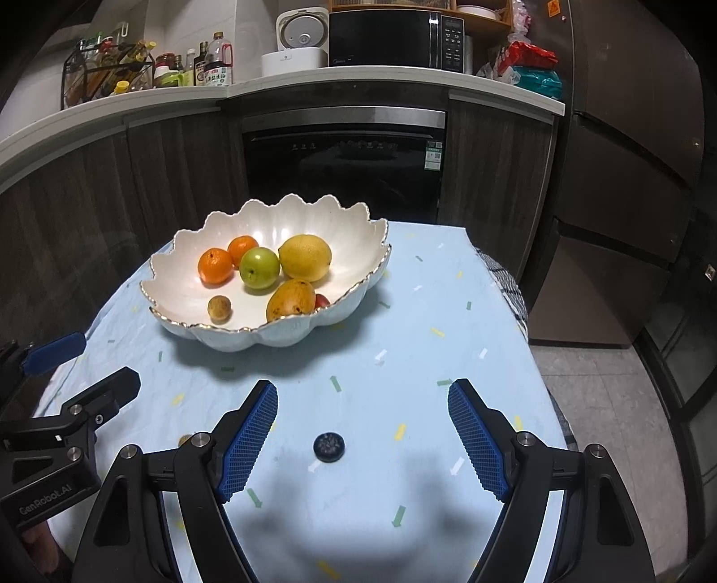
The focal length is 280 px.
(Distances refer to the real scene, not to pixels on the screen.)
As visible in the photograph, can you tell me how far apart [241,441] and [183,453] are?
0.81 inches

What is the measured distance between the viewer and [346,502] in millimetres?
144

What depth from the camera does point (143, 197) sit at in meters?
0.409

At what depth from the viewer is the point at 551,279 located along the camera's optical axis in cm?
70.0

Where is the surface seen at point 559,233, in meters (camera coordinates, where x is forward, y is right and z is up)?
(0.615, 0.552, 0.210)

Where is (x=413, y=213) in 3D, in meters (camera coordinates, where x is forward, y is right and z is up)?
(0.774, 0.150, 0.281)

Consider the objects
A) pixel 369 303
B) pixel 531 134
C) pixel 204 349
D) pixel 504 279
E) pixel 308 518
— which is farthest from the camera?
pixel 531 134

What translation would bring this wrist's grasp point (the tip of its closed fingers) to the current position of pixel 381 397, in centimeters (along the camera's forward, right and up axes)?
(8.1, 1.3, -3.3)

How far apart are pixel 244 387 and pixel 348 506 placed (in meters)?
0.130

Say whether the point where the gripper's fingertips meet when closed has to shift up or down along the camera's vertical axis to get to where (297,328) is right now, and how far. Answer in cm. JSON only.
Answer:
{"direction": "up", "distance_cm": 2.2}

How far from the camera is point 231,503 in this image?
13.5 cm

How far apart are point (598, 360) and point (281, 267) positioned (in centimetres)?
121.0

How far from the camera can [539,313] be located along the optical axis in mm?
791

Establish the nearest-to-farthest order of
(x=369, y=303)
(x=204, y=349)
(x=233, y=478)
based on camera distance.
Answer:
(x=233, y=478)
(x=204, y=349)
(x=369, y=303)

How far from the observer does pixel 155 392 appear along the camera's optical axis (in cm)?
19.8

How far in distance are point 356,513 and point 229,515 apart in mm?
85

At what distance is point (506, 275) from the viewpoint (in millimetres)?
348

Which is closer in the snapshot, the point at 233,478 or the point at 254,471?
the point at 233,478

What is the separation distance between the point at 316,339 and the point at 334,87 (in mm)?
682

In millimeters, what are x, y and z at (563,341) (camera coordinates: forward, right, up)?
(852, 770, -125)

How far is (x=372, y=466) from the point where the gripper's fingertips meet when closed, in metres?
0.079

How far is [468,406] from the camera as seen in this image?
0.301ft

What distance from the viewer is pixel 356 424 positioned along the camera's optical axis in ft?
0.629

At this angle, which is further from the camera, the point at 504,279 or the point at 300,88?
the point at 300,88

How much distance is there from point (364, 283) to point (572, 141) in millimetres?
752

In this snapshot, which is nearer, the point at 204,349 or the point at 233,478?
the point at 233,478

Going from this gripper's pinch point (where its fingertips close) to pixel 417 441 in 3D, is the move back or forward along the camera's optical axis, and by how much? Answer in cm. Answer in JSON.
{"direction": "forward", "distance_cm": 4.9}
